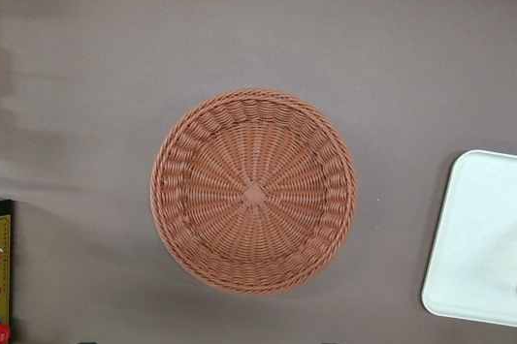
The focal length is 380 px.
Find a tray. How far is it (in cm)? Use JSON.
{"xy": [480, 243], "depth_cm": 59.0}
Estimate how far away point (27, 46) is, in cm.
56.2
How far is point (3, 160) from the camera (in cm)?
59.1
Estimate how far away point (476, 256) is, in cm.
59.3
